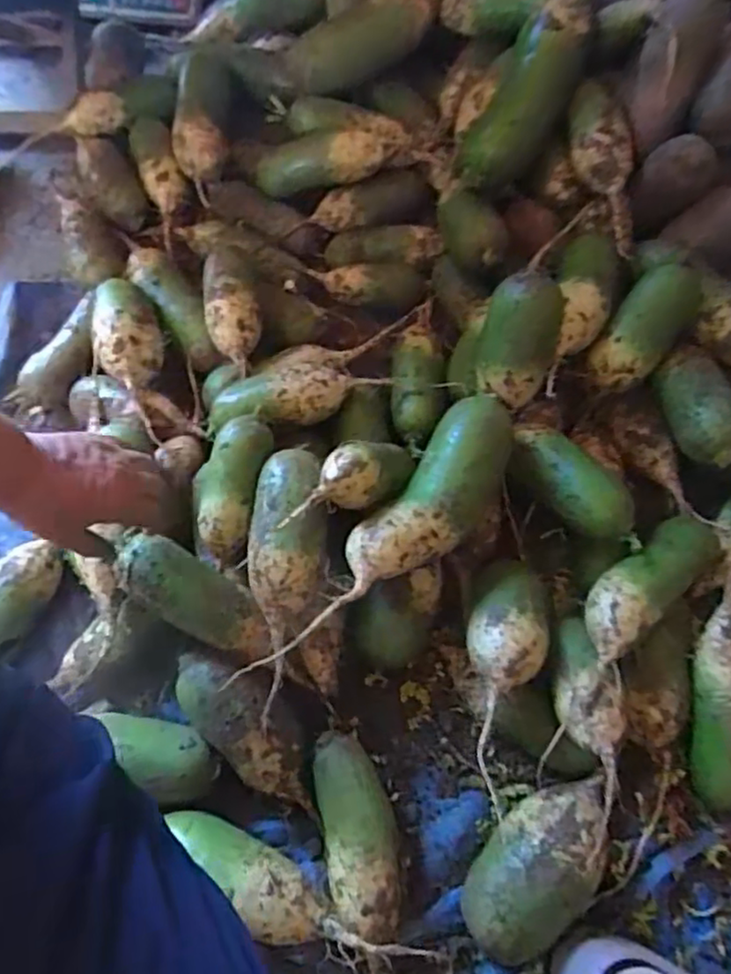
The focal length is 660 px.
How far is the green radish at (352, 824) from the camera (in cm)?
56.3
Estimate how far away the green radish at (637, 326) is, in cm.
64.7
